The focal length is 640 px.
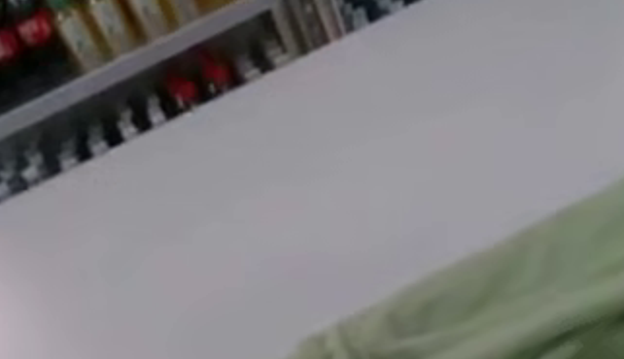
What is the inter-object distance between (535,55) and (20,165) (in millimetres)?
1223

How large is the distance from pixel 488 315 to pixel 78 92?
1.134m

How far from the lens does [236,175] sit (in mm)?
493

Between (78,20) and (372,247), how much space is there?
105.0 centimetres

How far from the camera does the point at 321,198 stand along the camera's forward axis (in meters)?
0.424

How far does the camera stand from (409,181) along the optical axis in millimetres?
407

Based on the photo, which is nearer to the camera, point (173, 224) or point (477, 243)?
point (477, 243)

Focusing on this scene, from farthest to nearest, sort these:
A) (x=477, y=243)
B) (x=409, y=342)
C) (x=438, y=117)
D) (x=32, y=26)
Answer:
(x=32, y=26)
(x=438, y=117)
(x=477, y=243)
(x=409, y=342)

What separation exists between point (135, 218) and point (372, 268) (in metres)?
0.225

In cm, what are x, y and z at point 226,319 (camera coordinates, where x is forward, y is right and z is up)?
(35.2, -4.8, -7.9)

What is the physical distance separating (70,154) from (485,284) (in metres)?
1.239

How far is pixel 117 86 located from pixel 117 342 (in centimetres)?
122.9

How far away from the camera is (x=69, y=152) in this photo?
4.538ft

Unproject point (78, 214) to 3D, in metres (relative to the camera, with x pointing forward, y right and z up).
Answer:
(0.534, -0.201, -0.030)

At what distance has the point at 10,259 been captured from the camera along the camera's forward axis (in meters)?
0.510

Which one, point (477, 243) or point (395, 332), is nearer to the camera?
point (395, 332)

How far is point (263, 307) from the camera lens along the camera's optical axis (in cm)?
35.1

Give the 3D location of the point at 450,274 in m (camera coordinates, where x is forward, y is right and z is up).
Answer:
(0.304, 0.063, -0.045)

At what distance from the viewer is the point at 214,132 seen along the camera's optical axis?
0.573 metres

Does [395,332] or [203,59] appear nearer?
[395,332]

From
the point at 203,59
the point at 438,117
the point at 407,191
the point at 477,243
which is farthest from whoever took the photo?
the point at 203,59

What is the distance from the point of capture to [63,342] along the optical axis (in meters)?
0.386

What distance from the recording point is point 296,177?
0.461 meters
